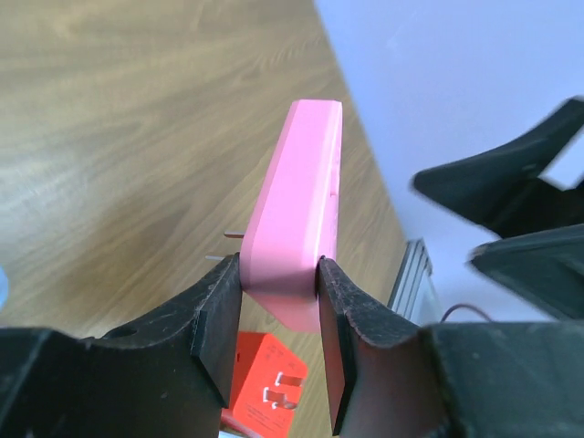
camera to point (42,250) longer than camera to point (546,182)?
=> No
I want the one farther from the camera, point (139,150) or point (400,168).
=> point (400,168)
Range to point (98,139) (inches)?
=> 9
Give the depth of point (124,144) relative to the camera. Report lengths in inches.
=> 10
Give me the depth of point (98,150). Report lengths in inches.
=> 9
